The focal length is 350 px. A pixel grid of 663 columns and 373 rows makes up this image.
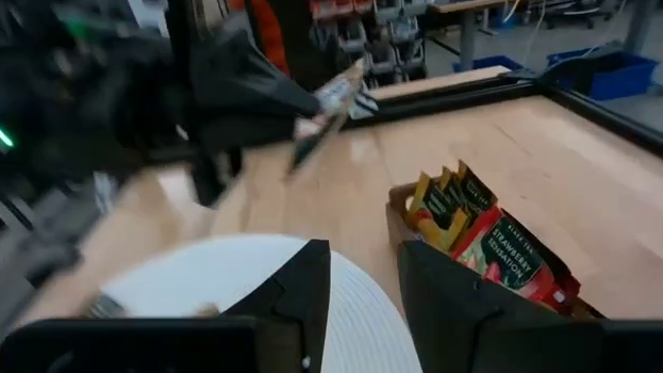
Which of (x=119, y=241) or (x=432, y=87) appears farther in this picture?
(x=432, y=87)

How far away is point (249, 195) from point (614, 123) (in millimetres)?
487

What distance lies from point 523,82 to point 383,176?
1.077 ft

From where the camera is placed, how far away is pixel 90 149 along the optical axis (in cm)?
18.9

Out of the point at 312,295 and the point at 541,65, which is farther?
the point at 541,65

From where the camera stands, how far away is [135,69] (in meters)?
0.200

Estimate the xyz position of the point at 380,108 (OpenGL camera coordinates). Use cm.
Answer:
(8.4, 13.5, -59.4)

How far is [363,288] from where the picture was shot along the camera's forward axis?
1.009 feet

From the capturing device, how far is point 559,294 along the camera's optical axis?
184 mm

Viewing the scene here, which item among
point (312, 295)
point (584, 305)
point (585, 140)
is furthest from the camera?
point (585, 140)

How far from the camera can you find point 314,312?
0.068 meters

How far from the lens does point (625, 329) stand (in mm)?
35

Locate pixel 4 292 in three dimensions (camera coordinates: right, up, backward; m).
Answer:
(-0.381, -0.124, -0.398)

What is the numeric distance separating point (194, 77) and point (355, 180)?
287 millimetres

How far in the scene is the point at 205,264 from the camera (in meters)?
0.371

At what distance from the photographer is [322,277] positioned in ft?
0.258

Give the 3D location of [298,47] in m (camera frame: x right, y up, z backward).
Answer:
(-0.050, 0.209, -0.518)

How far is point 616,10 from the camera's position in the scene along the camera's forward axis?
11.016 feet

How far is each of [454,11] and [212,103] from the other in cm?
209.6

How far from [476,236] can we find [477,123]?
0.344 metres

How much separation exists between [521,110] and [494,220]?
1.287ft

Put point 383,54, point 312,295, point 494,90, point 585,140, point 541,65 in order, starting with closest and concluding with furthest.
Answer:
point 312,295, point 585,140, point 494,90, point 383,54, point 541,65

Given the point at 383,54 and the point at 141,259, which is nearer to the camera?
the point at 141,259
